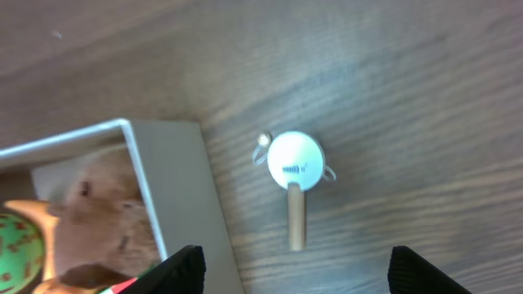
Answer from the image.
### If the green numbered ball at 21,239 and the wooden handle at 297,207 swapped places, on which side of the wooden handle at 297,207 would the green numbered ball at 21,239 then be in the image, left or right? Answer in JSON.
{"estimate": "right"}

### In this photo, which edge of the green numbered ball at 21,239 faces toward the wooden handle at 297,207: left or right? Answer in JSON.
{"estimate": "right"}

